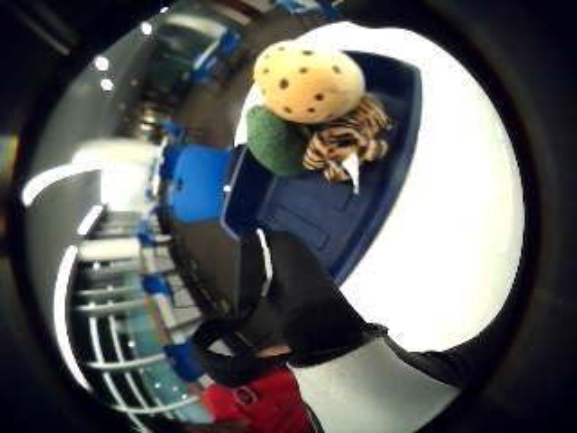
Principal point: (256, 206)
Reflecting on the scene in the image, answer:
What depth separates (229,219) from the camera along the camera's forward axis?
308 millimetres

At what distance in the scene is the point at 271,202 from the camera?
338 mm

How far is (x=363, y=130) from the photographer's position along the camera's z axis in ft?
0.406
